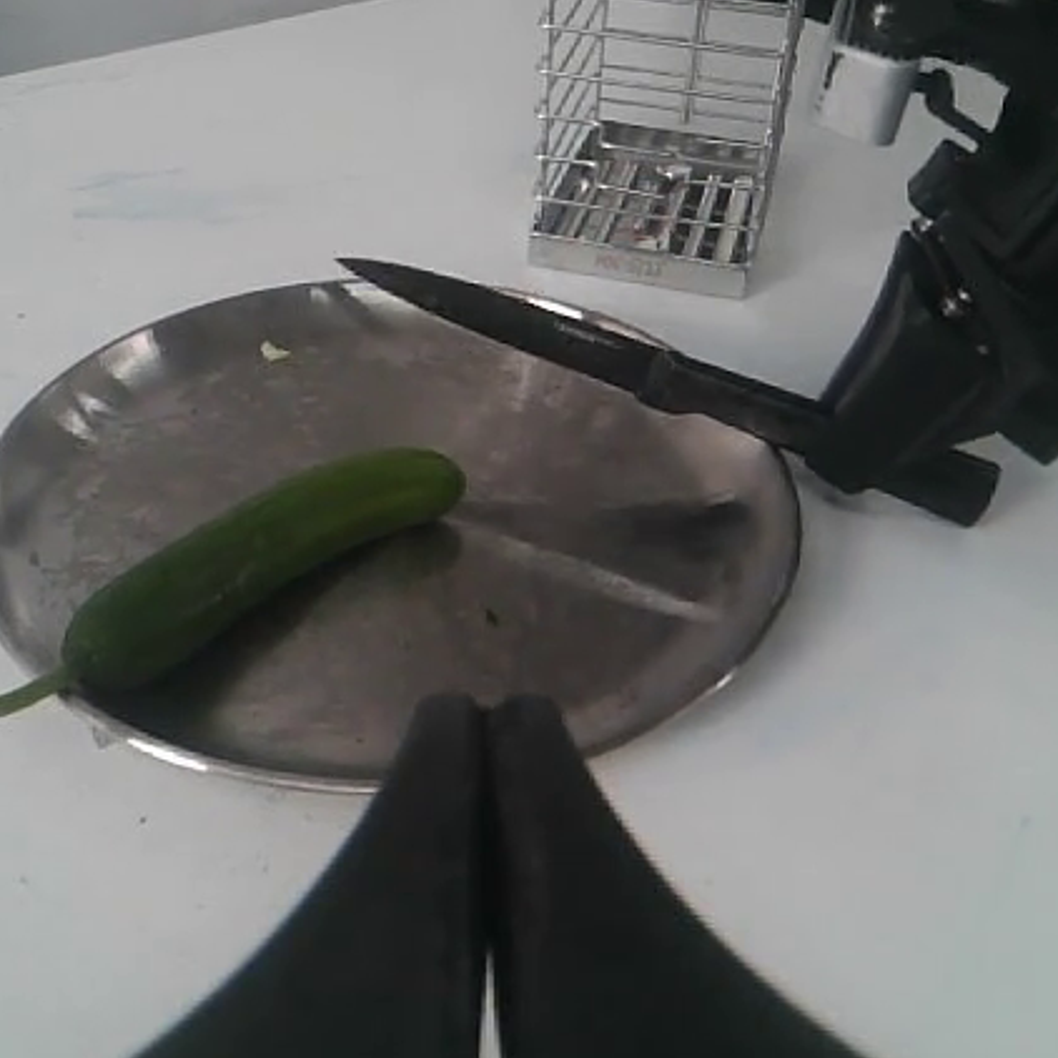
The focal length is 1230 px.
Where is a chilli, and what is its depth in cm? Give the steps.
Position in the image: (259, 560)
Endpoints: (181, 536), (232, 625)
Apparent size = sqrt((232 - 181)**2 + (625 - 536)**2) = 103 px
Actual size ~ 2.9 cm
Depth = focal length * actual size / apparent size = 1230 * 2.9 / 103 = 34.6 cm
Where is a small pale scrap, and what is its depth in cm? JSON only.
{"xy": [274, 352], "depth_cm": 45.8}
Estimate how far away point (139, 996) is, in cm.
25.9
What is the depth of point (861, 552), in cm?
39.6
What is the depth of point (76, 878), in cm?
28.3
